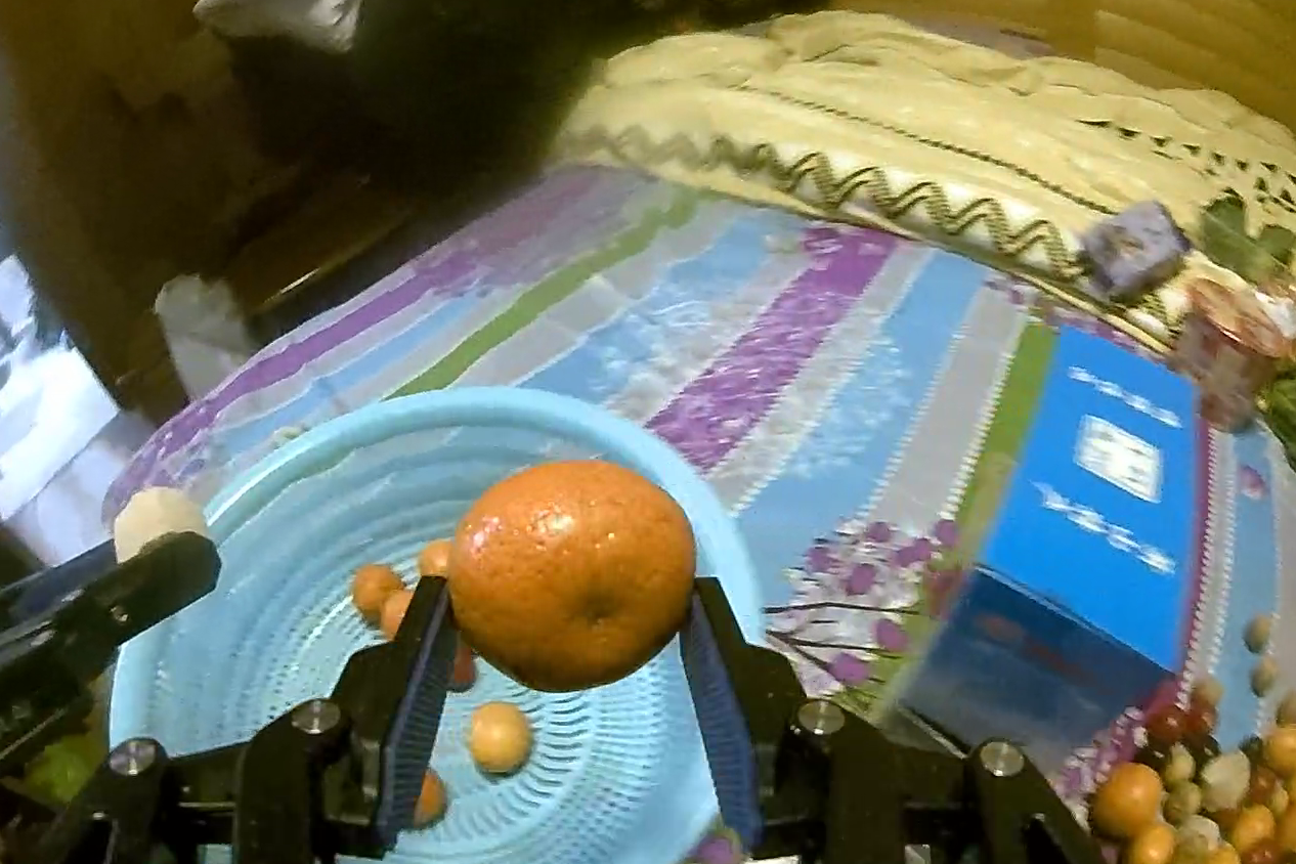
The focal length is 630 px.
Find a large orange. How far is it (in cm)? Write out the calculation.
Location: (571, 561)
Edges: (448, 576), (692, 576)
Size in the image = 692 - 448 = 244 px
Real size ~ 4.4 cm
Depth = focal length * real size / size in the image = 630 * 4.4 / 244 = 11.4 cm
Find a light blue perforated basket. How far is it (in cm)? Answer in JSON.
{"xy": [537, 861], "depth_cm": 27.8}
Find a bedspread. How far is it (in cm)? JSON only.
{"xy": [851, 381], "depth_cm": 49.0}
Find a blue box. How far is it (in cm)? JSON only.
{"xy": [1067, 625], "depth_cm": 13.8}
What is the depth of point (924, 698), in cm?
20.5
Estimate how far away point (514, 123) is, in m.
1.179
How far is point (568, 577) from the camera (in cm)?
10.4
